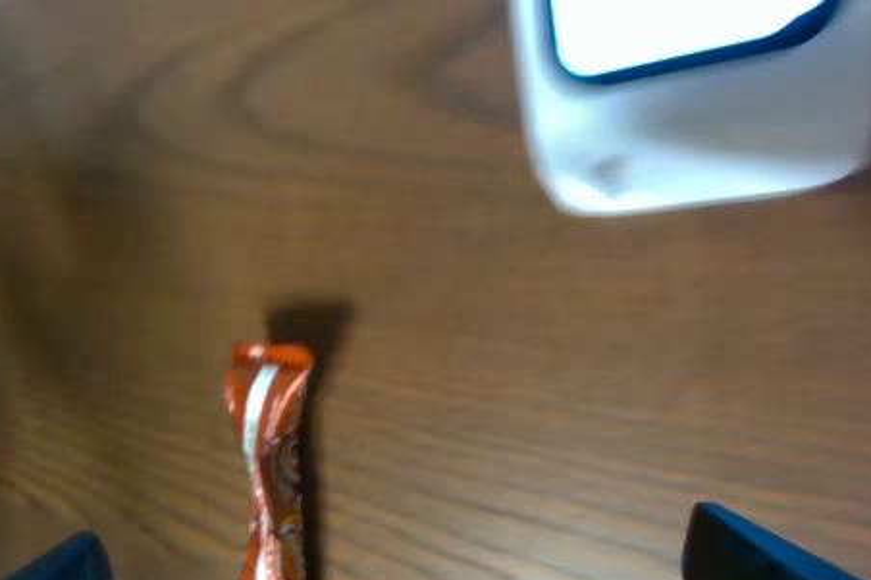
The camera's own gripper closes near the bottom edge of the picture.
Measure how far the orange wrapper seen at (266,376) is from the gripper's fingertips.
I estimate 0.180 m.
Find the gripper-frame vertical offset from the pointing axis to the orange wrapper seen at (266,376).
It's 0.052 m down.
